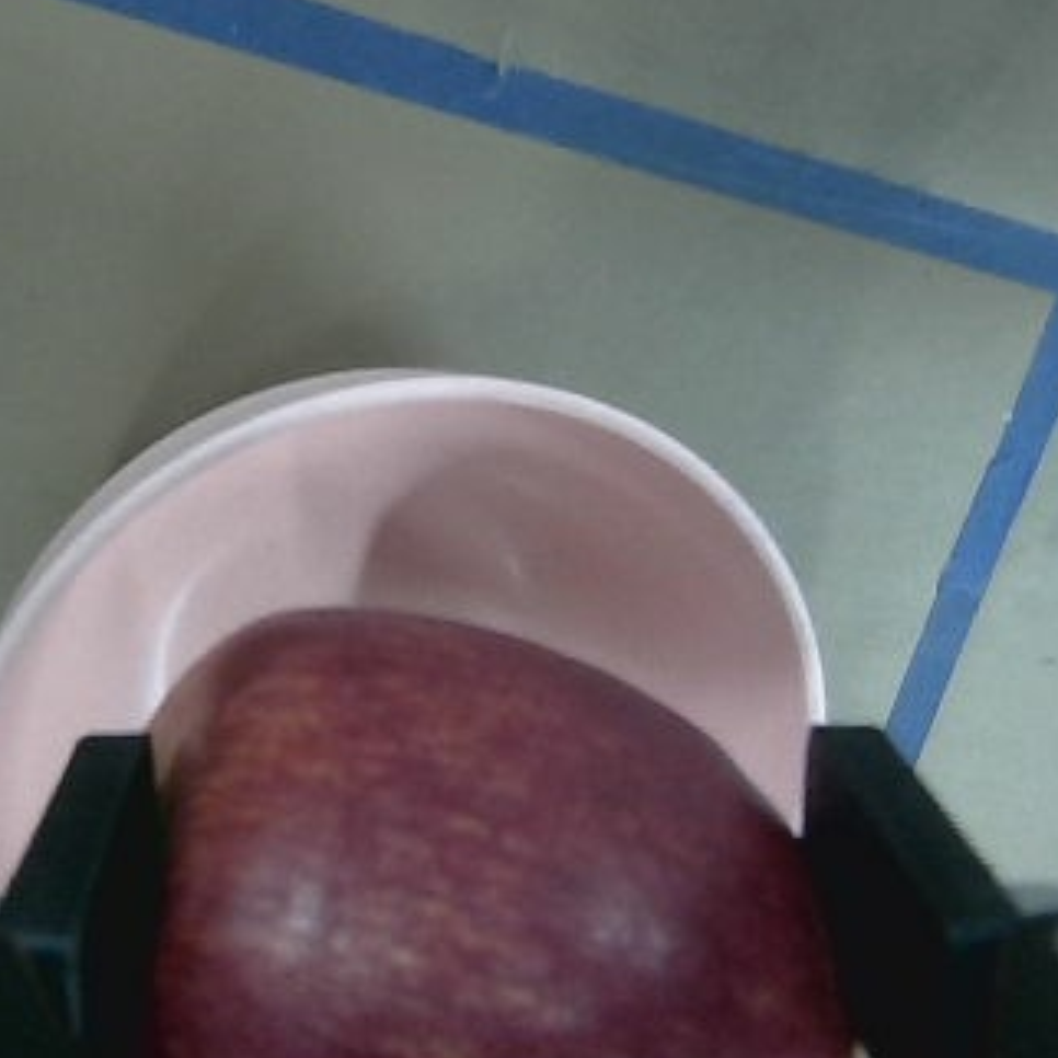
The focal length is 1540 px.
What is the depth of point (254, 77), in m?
0.224
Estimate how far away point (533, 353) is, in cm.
24.7
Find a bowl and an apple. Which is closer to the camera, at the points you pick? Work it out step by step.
Bowl: pixel (530, 510), depth ~ 21.7 cm
Apple: pixel (494, 970), depth ~ 11.9 cm
Comparison: 11.9 < 21.7
Closer: apple
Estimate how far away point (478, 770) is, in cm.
13.0
